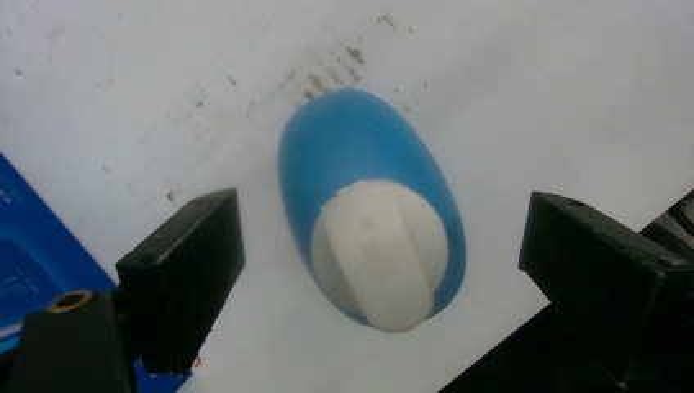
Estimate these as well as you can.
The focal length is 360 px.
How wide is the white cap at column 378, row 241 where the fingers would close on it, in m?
0.031 m.

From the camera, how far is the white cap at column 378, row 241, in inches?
3.0 in.

